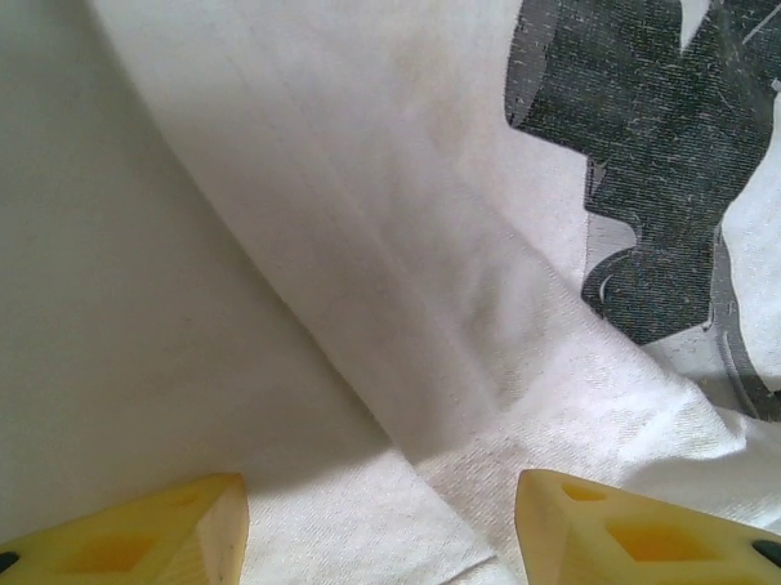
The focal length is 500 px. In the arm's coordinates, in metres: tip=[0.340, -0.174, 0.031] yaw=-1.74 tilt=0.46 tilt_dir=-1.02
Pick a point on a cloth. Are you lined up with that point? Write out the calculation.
Cloth: pixel (298, 276)
Going straight down, the gripper lands at: (357, 459)
Error right in the picture ≈ -0.011 m
Error up in the picture ≈ 0.040 m
Picture right, in the arm's axes = (cos(yaw), sin(yaw)) = (cos(-1.74), sin(-1.74)) = (-0.168, -0.986)
Picture up, in the arm's axes = (-sin(yaw), cos(yaw)) = (0.986, -0.168)
Move = error right * picture right + error up * picture up = -0.011 * (-0.168, -0.986) + 0.040 * (0.986, -0.168) = (0.041, 0.004) m
Goal = tip + move = (0.340, -0.174) + (0.041, 0.004) = (0.381, -0.170) m
Distance to move = sqrt(0.041^2 + 0.004^2) = 0.041 m
Lined up (within 0.02 m)? 0.041 >= 0.02, so no
